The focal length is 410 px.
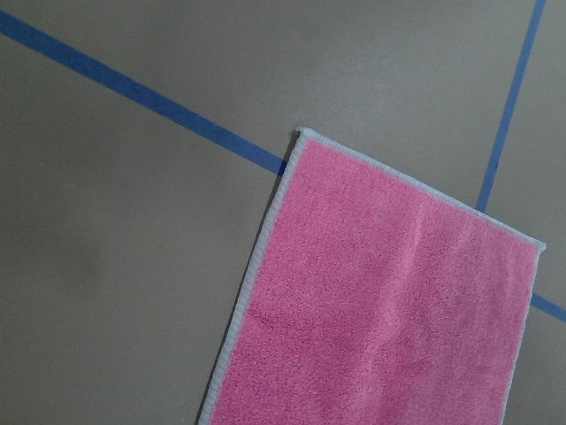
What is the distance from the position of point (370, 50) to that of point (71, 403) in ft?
0.890

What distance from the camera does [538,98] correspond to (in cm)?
34.1

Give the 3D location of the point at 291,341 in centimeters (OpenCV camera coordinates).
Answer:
(0.5, 7.7, 24.9)

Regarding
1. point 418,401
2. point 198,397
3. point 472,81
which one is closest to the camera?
point 198,397

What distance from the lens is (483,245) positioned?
31.5 cm

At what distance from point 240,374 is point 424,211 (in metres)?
0.166

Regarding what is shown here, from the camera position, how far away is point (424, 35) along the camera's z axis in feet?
0.962

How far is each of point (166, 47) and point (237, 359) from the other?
0.588 feet

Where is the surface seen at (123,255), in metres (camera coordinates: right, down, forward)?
(-0.083, 0.021, 0.214)

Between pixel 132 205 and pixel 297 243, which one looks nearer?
pixel 132 205

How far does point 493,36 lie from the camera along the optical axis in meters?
0.320

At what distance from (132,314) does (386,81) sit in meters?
0.217

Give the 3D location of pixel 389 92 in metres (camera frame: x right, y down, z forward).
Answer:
(0.073, -0.083, 0.281)

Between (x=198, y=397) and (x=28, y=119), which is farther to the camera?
(x=198, y=397)

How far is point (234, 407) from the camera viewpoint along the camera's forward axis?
23.7cm

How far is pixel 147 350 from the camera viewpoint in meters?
0.219

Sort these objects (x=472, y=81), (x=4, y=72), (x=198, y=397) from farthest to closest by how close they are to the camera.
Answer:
(x=472, y=81) > (x=198, y=397) > (x=4, y=72)

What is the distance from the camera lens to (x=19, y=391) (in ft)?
0.639

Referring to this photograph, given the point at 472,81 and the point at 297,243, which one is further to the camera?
the point at 472,81

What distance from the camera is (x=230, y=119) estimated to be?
0.778 feet

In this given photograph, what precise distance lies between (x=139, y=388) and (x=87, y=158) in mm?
122

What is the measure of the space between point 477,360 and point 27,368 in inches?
11.68

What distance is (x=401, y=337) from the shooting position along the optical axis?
28.2cm
